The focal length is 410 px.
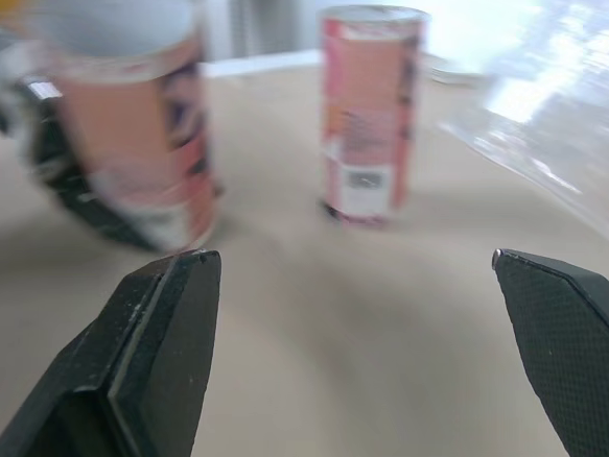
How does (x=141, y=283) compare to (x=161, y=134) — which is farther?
(x=161, y=134)

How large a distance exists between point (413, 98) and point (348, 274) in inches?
5.08

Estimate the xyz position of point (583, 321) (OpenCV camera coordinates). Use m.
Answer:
(0.048, 0.016, 0.068)

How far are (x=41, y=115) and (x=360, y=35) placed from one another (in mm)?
194

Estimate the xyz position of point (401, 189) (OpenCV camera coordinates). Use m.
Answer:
(0.076, -0.031, 0.317)

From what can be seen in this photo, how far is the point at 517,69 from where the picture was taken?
453 mm

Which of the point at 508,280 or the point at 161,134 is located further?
the point at 161,134

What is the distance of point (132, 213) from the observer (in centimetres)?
25.9

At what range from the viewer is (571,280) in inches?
2.90

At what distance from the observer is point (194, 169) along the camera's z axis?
0.828ft

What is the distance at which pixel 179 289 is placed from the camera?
0.237 ft

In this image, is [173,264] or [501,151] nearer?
[173,264]

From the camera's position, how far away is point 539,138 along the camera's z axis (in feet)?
1.346

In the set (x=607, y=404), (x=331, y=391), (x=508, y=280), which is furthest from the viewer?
(x=331, y=391)

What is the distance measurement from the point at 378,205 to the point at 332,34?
0.125m

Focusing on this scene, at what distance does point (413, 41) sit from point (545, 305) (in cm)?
22.2

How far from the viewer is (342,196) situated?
0.308 meters

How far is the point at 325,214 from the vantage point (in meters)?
0.319

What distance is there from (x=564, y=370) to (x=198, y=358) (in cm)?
6.9

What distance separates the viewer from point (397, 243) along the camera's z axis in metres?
0.290

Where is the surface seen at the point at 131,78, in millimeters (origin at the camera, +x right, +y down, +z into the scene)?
(-85, -74, 201)

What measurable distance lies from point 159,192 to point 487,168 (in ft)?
1.004

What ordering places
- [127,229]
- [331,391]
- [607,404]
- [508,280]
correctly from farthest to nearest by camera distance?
[127,229]
[331,391]
[508,280]
[607,404]
